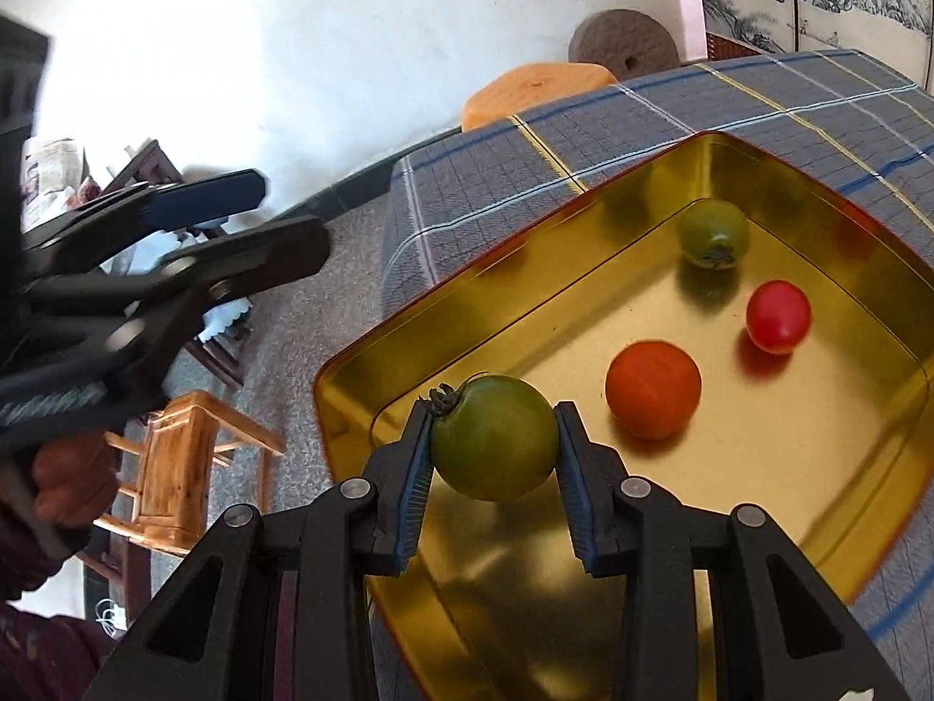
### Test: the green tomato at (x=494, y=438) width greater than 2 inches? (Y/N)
N

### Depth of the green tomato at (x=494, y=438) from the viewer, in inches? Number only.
3.8

